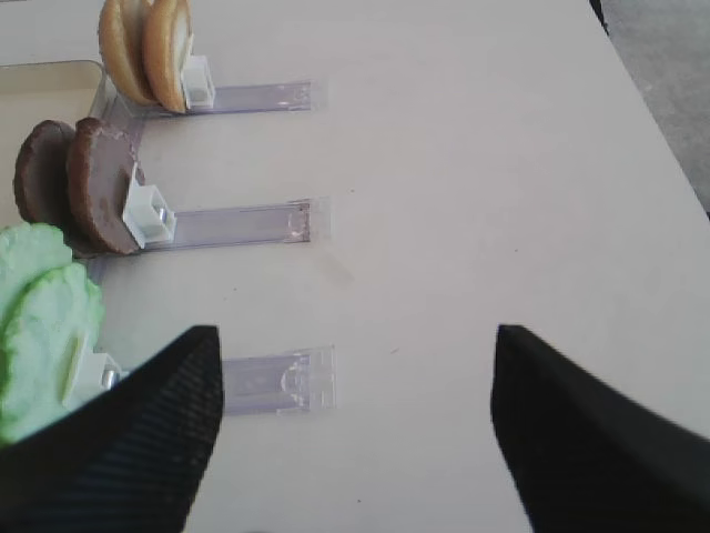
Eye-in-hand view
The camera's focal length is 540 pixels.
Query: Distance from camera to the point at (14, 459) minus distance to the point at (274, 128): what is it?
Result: About -36.3 centimetres
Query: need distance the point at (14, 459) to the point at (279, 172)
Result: About 34.4 centimetres
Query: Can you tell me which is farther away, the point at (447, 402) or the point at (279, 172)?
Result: The point at (279, 172)
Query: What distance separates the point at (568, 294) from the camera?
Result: About 34.0 centimetres
